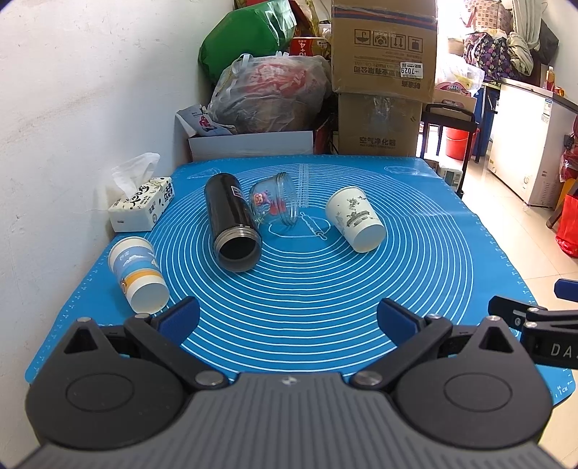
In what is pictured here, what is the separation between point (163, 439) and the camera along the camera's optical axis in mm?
37

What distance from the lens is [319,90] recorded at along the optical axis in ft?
2.327

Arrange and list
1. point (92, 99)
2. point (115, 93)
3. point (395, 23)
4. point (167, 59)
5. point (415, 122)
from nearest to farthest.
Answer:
point (92, 99) < point (115, 93) < point (395, 23) < point (167, 59) < point (415, 122)

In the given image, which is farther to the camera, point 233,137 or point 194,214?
point 233,137

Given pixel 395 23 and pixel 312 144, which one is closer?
pixel 395 23

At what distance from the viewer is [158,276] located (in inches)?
11.13

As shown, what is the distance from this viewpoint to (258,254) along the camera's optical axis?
1.106 ft

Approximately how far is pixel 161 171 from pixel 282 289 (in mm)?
487

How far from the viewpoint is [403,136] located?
68.0 centimetres

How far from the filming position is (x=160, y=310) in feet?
0.957

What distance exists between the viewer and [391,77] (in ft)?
1.725

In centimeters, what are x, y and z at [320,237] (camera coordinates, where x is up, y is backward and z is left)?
(-0.3, -39.7, -4.5)

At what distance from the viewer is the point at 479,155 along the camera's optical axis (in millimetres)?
1867

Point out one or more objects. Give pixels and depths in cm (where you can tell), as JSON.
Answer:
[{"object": "blue mat", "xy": [325, 288], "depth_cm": 31.5}, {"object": "black bottle", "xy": [231, 220], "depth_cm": 33.4}, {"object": "glass jar", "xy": [275, 203]}, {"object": "white paper cup", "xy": [355, 218], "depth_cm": 34.4}]

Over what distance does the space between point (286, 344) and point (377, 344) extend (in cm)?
9.2

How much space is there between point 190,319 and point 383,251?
300 mm

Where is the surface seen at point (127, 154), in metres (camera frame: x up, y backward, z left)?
(0.170, -0.469, 0.337)

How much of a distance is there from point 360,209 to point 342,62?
0.409 meters
